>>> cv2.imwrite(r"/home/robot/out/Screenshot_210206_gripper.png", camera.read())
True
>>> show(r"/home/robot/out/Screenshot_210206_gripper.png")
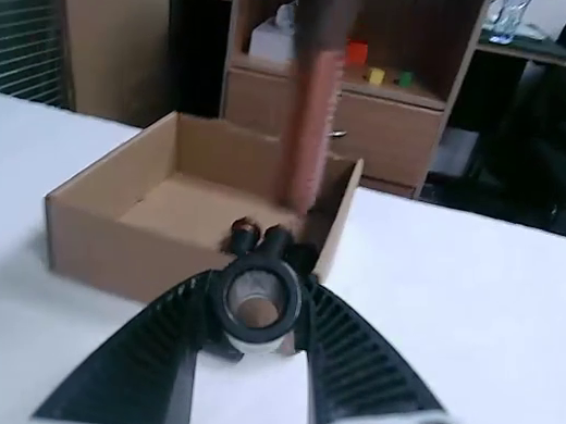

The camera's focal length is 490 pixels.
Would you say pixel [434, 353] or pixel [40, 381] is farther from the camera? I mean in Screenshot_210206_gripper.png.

pixel [434, 353]

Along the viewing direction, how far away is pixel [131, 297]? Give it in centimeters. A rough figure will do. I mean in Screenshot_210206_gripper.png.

about 31 centimetres

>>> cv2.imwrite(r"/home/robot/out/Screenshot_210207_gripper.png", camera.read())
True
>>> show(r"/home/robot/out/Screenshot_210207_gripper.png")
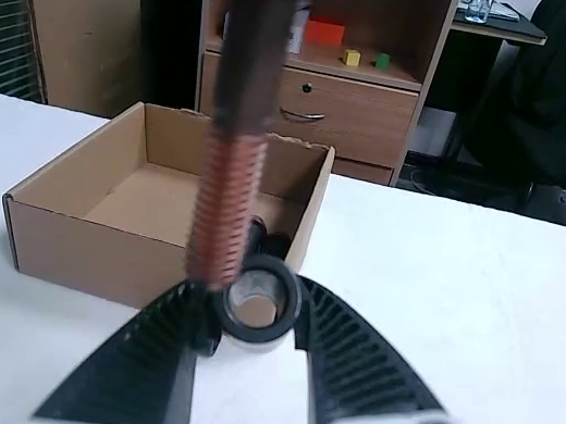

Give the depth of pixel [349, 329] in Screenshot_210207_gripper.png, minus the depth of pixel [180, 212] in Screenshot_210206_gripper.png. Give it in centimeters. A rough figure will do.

-31 centimetres

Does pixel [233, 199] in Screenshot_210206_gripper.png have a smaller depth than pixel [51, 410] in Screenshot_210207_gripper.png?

no

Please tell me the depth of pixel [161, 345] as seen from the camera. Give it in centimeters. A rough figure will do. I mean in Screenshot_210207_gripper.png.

about 11 centimetres

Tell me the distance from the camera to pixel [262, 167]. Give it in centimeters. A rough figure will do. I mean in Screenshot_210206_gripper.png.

about 44 centimetres

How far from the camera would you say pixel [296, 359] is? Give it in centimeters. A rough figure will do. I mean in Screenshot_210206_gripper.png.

about 29 centimetres

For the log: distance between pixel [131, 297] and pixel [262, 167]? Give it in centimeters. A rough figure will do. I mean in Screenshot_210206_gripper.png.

about 18 centimetres

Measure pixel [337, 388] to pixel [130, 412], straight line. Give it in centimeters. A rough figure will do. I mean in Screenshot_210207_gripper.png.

about 4 centimetres

